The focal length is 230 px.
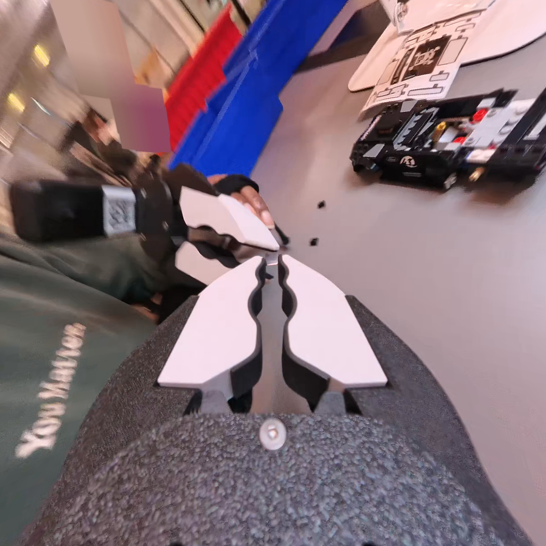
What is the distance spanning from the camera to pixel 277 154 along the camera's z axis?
419 millimetres

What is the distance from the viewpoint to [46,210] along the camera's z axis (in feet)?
0.48

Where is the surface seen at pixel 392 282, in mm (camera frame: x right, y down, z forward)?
(97, 8, 185)

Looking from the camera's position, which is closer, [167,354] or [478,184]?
[167,354]

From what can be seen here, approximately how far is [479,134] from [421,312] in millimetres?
135

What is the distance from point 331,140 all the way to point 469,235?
24.0cm

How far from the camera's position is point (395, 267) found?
188 mm

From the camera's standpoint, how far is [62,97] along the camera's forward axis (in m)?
4.14

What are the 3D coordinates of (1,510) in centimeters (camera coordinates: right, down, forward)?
(-19.0, 16.7, 16.1)

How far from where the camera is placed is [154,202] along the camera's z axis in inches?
7.85

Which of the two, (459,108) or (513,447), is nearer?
(513,447)

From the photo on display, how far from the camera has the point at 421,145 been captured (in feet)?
0.66

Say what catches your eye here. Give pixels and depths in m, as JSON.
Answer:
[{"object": "matte grey tabletop", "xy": [413, 295], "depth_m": 0.171}, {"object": "printed white paper sheet", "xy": [413, 59], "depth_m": 0.262}]

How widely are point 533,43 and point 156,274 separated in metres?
0.53

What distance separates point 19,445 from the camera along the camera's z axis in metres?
0.18

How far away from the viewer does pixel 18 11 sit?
11.238ft

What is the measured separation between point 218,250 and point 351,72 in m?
0.40

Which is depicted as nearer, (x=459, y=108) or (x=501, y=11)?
(x=459, y=108)
